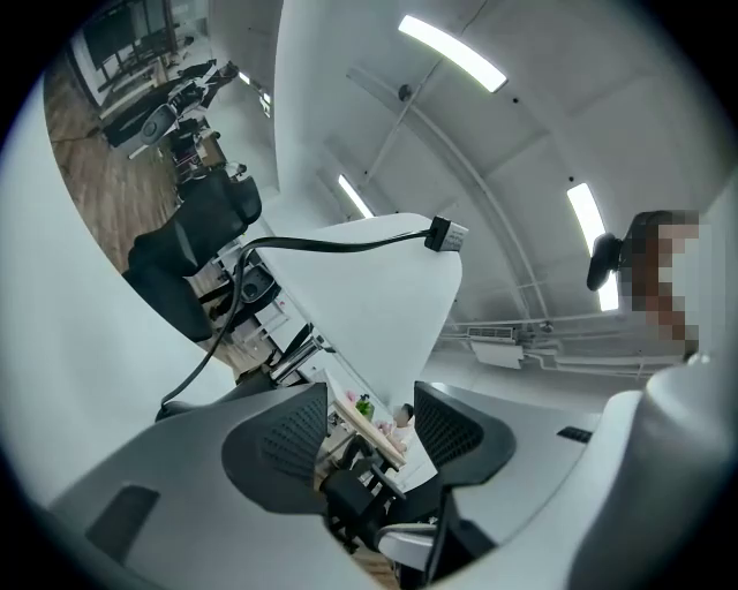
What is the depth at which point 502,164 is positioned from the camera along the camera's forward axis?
1560 millimetres

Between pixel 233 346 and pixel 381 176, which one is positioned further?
pixel 381 176

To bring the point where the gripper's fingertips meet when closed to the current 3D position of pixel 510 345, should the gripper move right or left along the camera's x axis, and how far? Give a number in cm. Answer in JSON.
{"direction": "right", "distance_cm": 217.7}

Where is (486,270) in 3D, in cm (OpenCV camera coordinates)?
(190.6, -43.3, 258.7)

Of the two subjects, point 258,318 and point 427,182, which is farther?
point 258,318

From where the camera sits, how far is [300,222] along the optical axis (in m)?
3.919

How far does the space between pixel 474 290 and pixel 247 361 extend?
387.2 cm

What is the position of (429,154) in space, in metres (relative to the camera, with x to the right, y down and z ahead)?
(0.864, -2.118, 2.114)

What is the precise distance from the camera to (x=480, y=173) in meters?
1.841

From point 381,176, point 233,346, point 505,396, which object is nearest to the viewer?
point 233,346

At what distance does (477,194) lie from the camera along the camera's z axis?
1992mm

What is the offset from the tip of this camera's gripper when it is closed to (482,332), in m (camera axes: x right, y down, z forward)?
(1.934, 0.587, 2.612)

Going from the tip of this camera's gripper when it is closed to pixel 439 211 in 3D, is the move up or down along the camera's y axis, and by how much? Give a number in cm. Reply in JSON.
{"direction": "up", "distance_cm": 147.6}

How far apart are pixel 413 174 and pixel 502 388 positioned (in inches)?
156.27

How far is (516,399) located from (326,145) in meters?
6.033

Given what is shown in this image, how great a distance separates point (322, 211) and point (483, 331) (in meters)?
4.509

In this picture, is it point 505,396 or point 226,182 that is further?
point 505,396

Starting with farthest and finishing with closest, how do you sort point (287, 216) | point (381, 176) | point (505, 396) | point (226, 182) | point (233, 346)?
point (287, 216)
point (381, 176)
point (505, 396)
point (233, 346)
point (226, 182)

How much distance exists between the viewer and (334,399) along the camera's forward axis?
1225 mm

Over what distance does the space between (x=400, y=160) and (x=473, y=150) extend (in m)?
1.233

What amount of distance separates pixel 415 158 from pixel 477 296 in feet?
8.741

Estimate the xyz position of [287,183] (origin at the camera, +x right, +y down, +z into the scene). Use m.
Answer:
(-2.112, -2.834, 3.686)

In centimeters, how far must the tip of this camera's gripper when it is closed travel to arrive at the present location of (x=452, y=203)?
298.3

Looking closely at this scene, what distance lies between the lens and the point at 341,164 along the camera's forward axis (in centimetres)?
315.7

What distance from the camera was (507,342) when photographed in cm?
231.6

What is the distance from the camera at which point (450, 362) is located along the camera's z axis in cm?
380.5

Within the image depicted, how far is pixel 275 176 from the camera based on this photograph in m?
3.465
